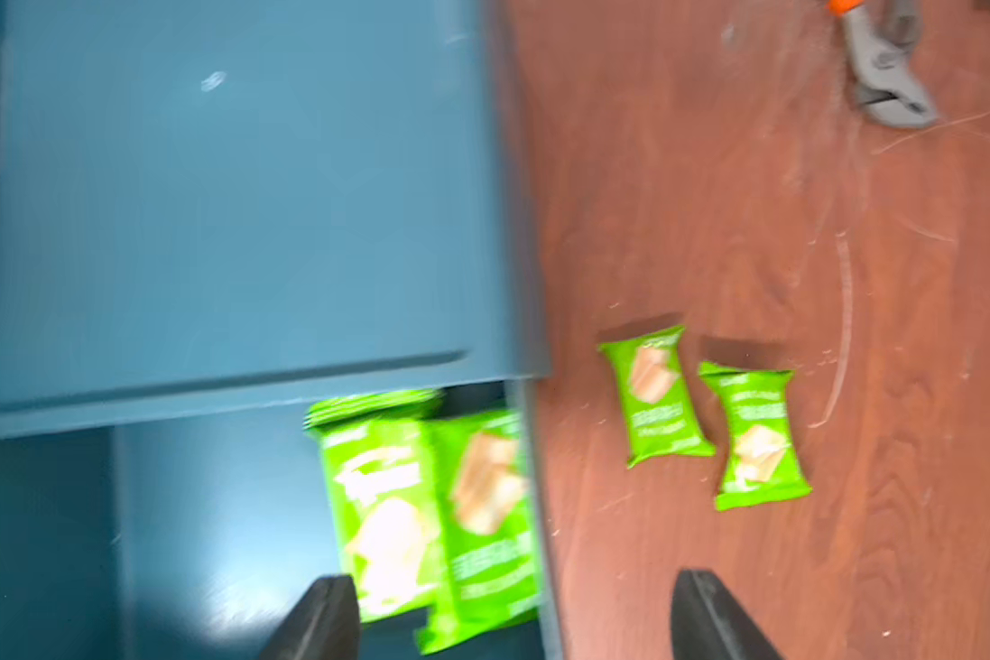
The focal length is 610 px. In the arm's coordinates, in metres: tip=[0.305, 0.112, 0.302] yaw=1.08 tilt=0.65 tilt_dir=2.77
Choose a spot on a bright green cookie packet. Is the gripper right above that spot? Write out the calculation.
Bright green cookie packet: at (761, 477)
Spot straight below the gripper: (570, 446)
Offset right in the picture ≈ 0.111 m
Offset up in the picture ≈ -0.013 m
Picture right, in the arm's axes = (cos(yaw), sin(yaw)) = (cos(1.08), sin(1.08)) = (0.471, 0.882)
Picture up, in the arm's axes = (-sin(yaw), cos(yaw)) = (-0.882, 0.471)
Move = offset right × picture right + offset up × picture up = 0.111 × (0.471, 0.882) + (-0.013) × (-0.882, 0.471) = (0.064, 0.092) m
Goal = tip + move = (0.305, 0.112) + (0.064, 0.092) = (0.369, 0.204) m
Distance to move = √(0.064² + 0.092²) = 0.112 m
Lined up (within 0.02 m)? 0.112 ≥ 0.02, so no
